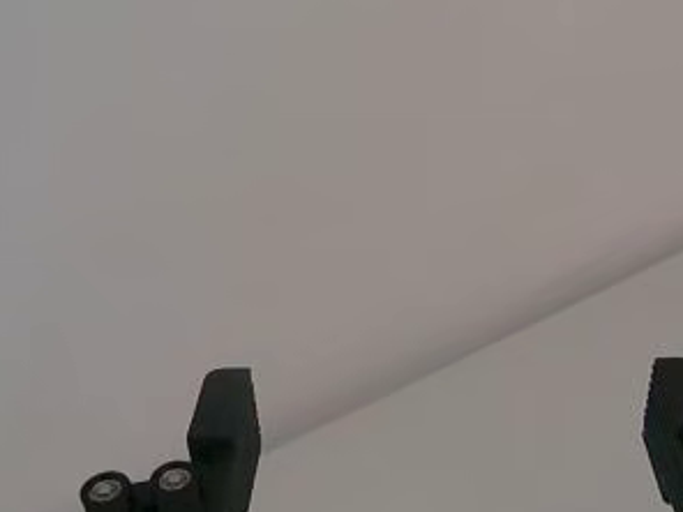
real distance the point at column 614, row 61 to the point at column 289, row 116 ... 151 mm
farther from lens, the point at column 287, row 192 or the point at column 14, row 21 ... the point at column 287, row 192
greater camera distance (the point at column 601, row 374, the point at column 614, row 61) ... the point at column 614, row 61
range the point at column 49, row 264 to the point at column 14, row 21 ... 75 mm
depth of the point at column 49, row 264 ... 297 mm
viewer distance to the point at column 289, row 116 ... 318 mm
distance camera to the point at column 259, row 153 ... 318 mm
